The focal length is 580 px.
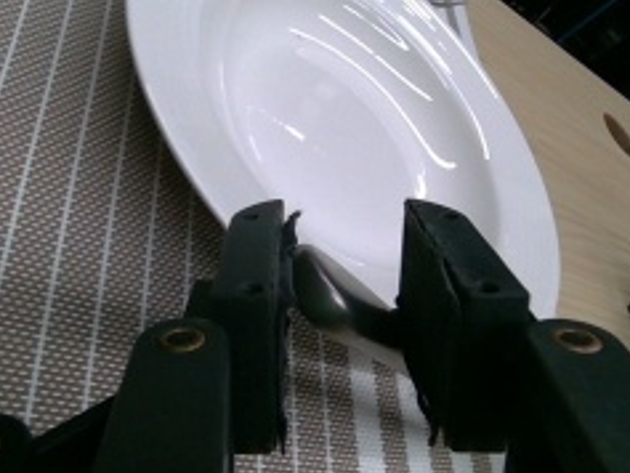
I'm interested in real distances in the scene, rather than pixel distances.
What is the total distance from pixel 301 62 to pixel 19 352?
0.17 metres

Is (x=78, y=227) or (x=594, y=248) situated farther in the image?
(x=594, y=248)

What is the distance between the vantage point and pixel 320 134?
0.24 metres

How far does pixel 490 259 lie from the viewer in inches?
3.40

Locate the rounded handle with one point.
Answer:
[333,290]

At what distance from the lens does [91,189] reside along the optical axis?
167mm

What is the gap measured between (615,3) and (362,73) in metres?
2.48

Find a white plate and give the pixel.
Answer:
(333, 75)

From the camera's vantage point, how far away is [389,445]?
7.72 inches

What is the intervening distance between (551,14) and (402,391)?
2.61 m

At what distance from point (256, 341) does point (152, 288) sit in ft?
0.32

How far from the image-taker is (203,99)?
175 millimetres

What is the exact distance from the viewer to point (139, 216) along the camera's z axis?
17.3 centimetres

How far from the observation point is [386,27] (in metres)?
0.28

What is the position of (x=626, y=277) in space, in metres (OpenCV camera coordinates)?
(0.209, 0.028, 0.394)

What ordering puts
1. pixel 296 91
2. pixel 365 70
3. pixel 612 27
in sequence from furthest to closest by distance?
pixel 612 27 > pixel 365 70 > pixel 296 91

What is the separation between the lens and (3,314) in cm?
13.7

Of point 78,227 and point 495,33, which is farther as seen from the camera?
point 495,33

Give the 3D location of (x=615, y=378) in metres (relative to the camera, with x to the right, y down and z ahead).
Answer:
(0.033, 0.016, 0.065)
